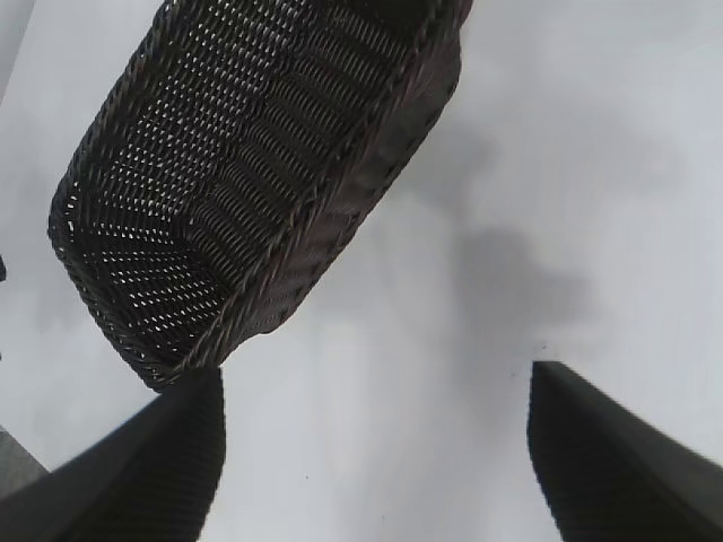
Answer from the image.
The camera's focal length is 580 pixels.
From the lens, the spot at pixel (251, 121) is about 364 millimetres away.
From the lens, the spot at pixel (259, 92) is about 361 millimetres away.
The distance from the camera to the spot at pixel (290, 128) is 350 millimetres.
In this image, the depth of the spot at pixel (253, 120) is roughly 364 millimetres.
